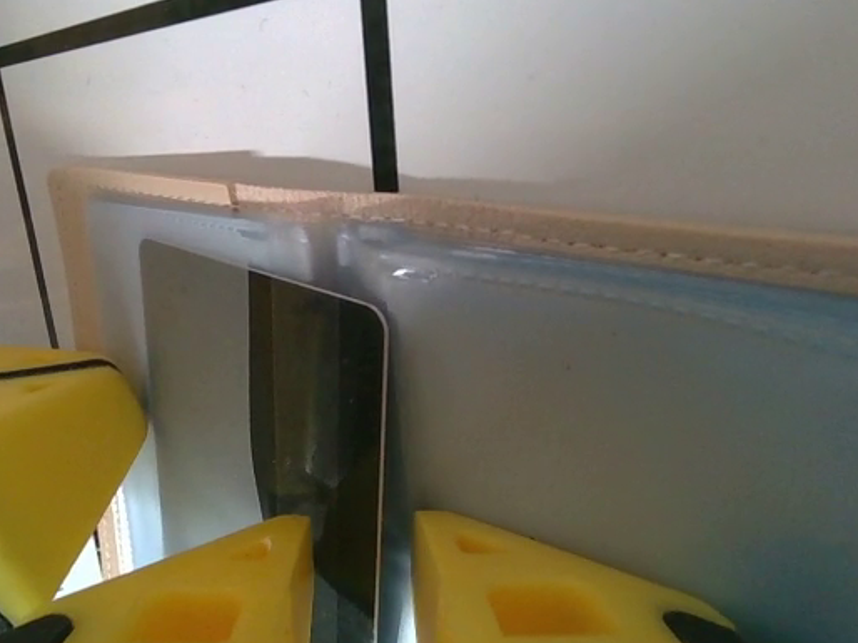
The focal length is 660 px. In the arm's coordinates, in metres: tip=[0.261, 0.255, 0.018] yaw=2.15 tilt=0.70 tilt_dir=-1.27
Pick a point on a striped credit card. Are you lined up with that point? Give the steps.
Striped credit card: at (319, 431)
Spot straight below the gripper: (373, 540)
Offset right in the picture ≈ -0.010 m
Offset up in the picture ≈ 0.015 m
Picture right, in the arm's axes = (cos(yaw), sin(yaw)) = (cos(2.15), sin(2.15)) = (-0.547, 0.837)
Picture up, in the arm's axes = (-sin(yaw), cos(yaw)) = (-0.837, -0.547)
Move = offset right × picture right + offset up × picture up = -0.010 × (-0.547, 0.837) + 0.015 × (-0.837, -0.547) = (-0.007, -0.017) m
Target = tip + move = (0.261, 0.255) + (-0.007, -0.017) = (0.254, 0.238) m
Distance to move = √((-0.007)² + (-0.017)²) = 0.018 m
Lined up (within 0.02 m)? 0.018 < 0.02, so yes
